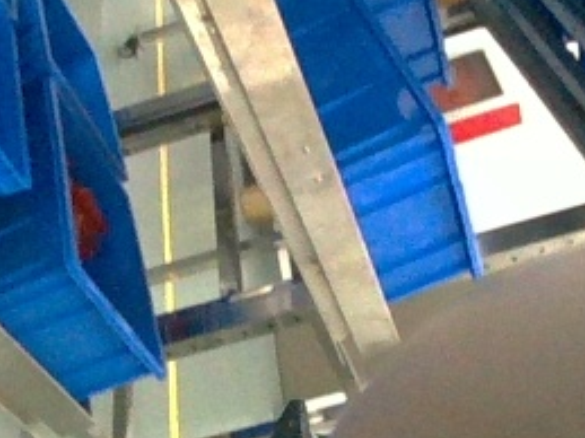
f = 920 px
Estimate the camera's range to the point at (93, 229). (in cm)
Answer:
Its depth is about 167.3 cm.
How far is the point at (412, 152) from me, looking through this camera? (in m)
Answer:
That's 1.157 m.
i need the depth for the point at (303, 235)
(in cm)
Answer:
It's 119.8 cm away.
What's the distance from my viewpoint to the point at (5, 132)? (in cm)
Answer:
It's roughly 127.4 cm from the lens.
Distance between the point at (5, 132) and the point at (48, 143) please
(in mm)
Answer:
roughly 188 mm
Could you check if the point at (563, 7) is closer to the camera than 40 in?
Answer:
no
